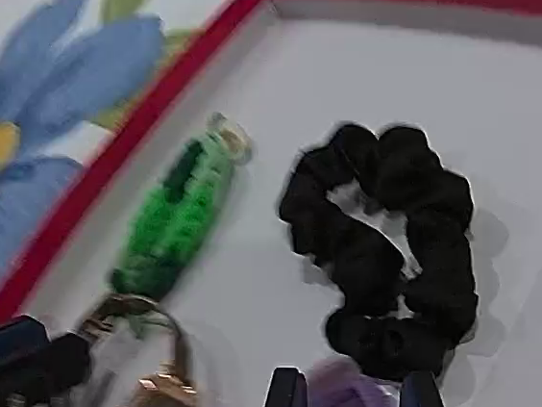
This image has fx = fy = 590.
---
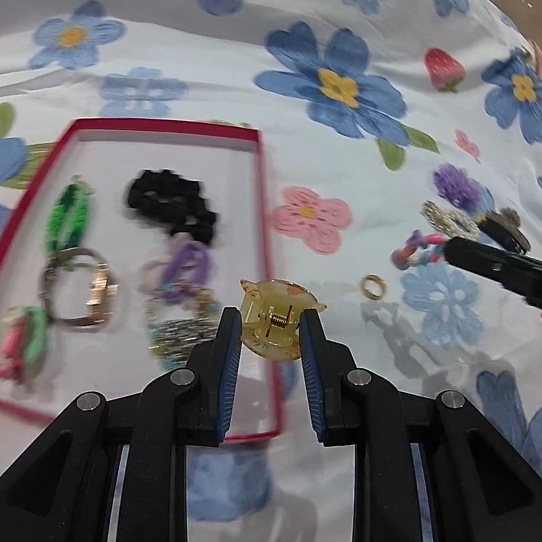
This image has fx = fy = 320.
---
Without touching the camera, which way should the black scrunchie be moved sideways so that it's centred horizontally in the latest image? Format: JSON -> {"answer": "right"}
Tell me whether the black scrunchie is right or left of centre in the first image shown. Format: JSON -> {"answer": "right"}
